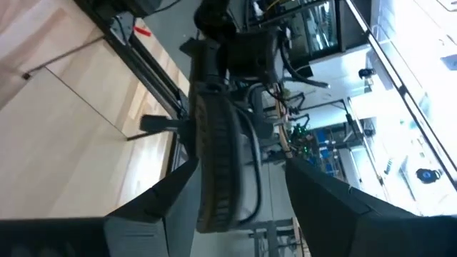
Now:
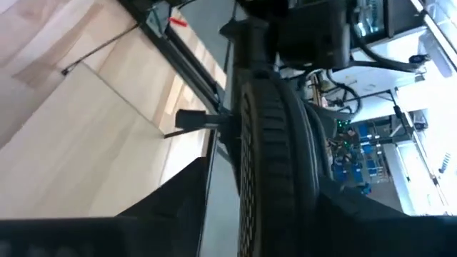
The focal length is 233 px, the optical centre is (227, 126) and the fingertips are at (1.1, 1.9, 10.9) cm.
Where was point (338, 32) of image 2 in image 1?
[270, 56]
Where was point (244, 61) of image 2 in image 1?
[200, 75]
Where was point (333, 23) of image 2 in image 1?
[267, 48]
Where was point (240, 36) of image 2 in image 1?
[197, 55]
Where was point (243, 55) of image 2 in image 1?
[199, 70]
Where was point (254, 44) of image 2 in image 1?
[208, 61]
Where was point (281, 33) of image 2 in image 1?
[229, 53]
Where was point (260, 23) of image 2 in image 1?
[214, 44]
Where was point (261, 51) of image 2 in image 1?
[214, 67]
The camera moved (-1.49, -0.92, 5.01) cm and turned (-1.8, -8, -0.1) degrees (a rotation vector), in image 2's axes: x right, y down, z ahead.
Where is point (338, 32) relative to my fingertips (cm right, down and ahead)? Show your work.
Same point in image 1: (270, 56)
Lens distortion: small
Without the rotation = (270, 56) rotated by (1.8, 8, 0.1) degrees = (306, 45)
Disparity in x = 306 − 338 = -32 px
Pixels from centre = 306 − 227 = 79 px
Depth = (focal length × move right − pixels from centre × move ahead) ÷ disparity = (233 × (-1.49) − 79 × 5.01) ÷ (-32) = (-347.17 − 395.79) ÷ (-32) = -742.96 ÷ (-32) = 23.2 cm
Right of the camera ≈ 11.2 cm
Down from the camera ≈ -9.5 cm
From the fingertips = (right, down, depth) − fingertips = (11.2, -9.5, 23.2) − (1.1, 1.9, 10.9) = (10.1, -11.4, 12.3) cm
Between the fingers? no
